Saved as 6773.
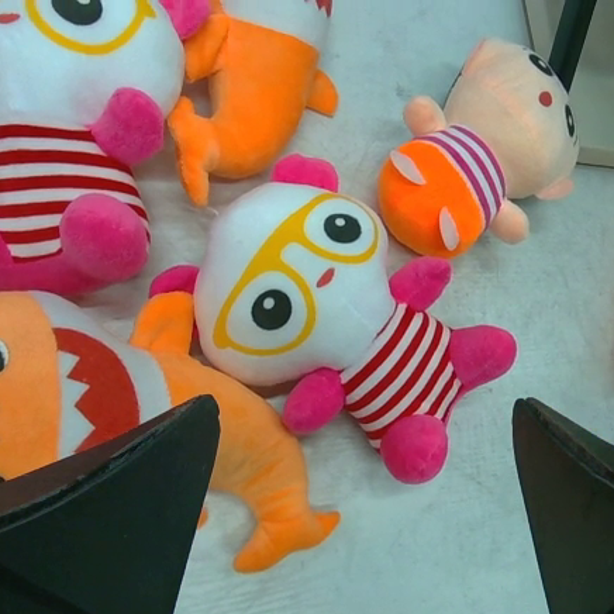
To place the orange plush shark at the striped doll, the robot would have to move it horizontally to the left in the image.
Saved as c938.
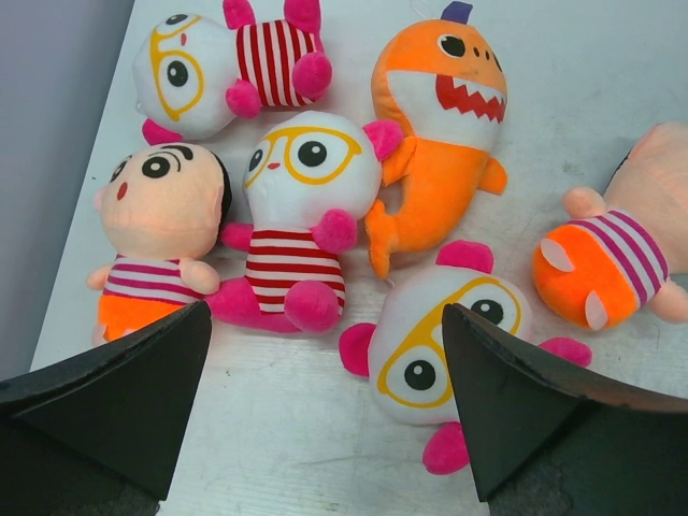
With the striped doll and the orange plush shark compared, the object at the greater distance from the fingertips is the striped doll.
